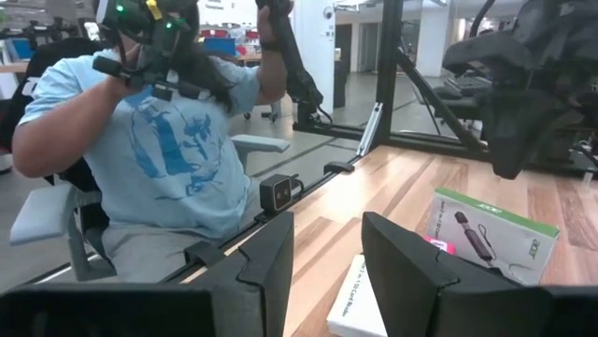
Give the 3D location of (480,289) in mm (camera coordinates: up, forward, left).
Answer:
(-22, 56, -34)

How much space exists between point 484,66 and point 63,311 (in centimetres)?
29.7

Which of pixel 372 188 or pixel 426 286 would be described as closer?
pixel 426 286

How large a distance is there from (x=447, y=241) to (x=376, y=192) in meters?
0.200

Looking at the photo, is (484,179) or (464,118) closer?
(484,179)

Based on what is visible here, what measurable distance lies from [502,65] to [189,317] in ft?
0.959

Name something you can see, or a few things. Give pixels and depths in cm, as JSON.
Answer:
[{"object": "seated person", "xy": [159, 150], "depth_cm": 52.8}]

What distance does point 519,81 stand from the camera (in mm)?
255

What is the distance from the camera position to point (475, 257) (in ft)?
1.070

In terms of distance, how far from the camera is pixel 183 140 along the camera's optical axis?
21.32 inches

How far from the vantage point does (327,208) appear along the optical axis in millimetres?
492

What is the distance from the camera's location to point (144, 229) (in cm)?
55.9

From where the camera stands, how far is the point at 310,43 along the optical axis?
3.578 metres

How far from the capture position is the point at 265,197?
457mm

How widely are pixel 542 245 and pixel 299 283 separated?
0.786ft

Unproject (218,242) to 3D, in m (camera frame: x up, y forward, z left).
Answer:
(-0.097, 0.410, 0.110)

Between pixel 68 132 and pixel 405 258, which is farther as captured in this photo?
pixel 68 132

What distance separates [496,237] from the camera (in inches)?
12.04
